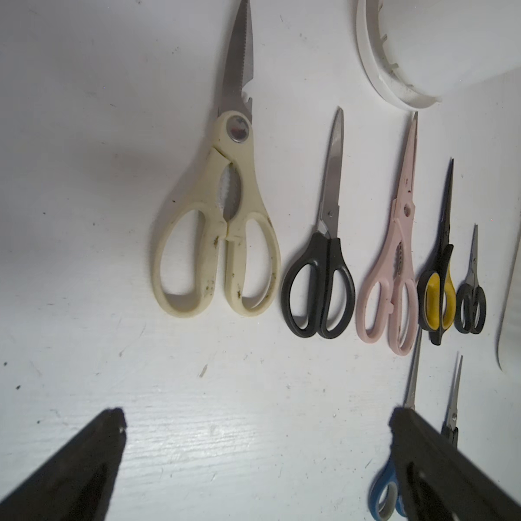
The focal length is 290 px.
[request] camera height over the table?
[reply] 179 millimeters
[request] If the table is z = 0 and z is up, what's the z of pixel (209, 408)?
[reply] 0 millimeters
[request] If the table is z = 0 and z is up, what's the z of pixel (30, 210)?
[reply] 0 millimeters
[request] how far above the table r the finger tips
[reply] 97 millimeters
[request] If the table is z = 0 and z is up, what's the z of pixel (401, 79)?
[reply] 25 millimeters
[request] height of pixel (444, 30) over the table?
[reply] 65 millimeters
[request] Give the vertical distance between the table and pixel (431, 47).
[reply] 54 millimeters
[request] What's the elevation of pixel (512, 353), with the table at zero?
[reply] 19 millimeters
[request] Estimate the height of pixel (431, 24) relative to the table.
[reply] 59 millimeters
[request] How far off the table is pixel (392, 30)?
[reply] 32 millimeters
